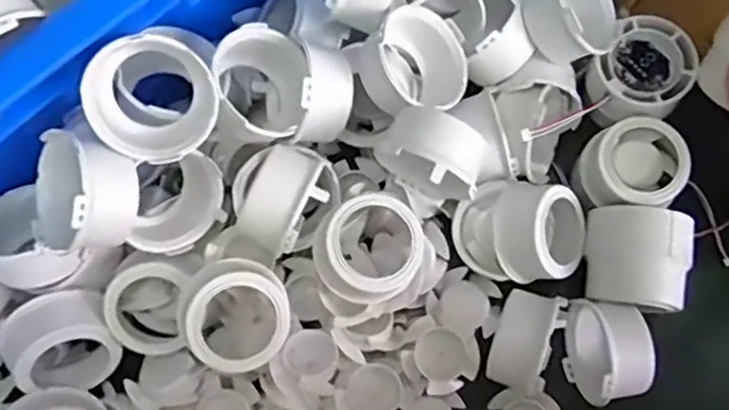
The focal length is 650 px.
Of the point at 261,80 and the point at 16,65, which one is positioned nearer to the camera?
the point at 16,65

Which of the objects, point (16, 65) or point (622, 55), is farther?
point (622, 55)

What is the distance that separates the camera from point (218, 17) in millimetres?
381

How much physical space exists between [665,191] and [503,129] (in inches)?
3.60

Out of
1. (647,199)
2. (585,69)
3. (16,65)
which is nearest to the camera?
(16,65)

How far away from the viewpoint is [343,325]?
1.113ft

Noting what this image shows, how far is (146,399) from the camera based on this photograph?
1.105 ft

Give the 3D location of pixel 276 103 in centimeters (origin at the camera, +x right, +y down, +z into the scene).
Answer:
(-4.6, -5.4, 35.1)

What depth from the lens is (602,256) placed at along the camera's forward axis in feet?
1.114

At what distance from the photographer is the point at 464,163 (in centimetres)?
30.4

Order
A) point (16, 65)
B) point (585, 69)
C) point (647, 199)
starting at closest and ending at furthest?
1. point (16, 65)
2. point (647, 199)
3. point (585, 69)

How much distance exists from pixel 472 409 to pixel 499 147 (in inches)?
5.59

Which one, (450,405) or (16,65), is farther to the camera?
(450,405)

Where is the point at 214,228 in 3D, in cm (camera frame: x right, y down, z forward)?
(-7.7, 1.2, 34.3)

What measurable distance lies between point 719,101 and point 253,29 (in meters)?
0.238

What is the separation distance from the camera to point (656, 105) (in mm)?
338

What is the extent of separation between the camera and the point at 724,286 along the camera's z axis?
1.179 feet

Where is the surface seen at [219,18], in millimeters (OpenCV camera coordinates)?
(-82, -106, 381)

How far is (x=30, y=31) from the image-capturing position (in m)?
0.285

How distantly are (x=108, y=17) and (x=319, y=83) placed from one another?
95mm

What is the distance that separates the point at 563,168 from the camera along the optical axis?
38.2 cm

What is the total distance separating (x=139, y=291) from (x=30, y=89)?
112 mm

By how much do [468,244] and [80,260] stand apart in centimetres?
19.9
